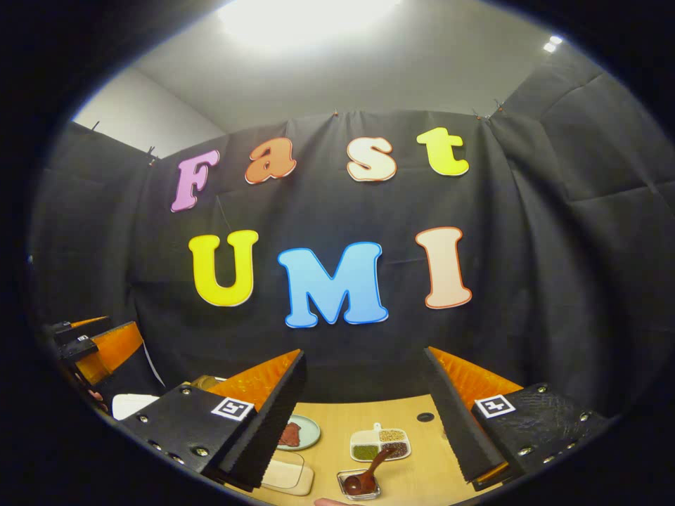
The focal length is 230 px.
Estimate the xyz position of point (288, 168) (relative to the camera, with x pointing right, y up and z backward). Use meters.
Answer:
(-0.200, 0.378, -0.824)

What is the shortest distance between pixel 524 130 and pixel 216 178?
138.2 centimetres

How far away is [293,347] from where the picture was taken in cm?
69.4

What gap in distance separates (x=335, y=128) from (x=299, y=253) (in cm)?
64.6

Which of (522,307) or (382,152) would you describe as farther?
(382,152)

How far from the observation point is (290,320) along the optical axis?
70.9 cm

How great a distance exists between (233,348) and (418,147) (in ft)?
3.761

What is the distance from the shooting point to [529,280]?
0.563m

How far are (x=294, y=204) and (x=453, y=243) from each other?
57.6cm

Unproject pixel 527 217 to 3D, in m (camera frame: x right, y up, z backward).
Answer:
(0.689, 0.155, -0.600)

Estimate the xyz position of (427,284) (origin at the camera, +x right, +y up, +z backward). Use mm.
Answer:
(287, -114, -674)

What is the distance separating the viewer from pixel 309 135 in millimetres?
862

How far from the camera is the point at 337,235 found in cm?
74.7

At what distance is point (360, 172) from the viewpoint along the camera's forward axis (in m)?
0.792

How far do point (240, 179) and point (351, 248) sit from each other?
1.877 feet

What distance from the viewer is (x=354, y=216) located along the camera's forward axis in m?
0.755

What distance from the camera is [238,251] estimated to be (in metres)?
0.772

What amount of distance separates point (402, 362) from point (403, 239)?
1.518 feet

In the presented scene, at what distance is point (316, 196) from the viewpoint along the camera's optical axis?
786 millimetres

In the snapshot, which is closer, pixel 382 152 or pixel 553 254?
pixel 553 254
